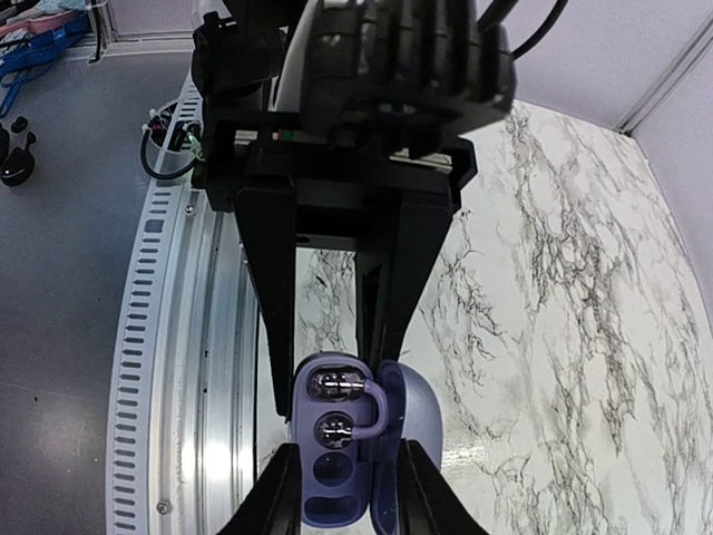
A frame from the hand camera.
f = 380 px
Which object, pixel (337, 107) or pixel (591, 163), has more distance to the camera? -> Pixel (591, 163)
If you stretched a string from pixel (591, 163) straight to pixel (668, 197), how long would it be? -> Approx. 23.2 cm
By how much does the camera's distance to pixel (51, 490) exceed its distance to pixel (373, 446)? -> Approx. 10.7 cm
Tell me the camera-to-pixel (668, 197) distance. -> Approx. 55.7 cm
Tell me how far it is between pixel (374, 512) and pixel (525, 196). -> Approx. 44.3 cm
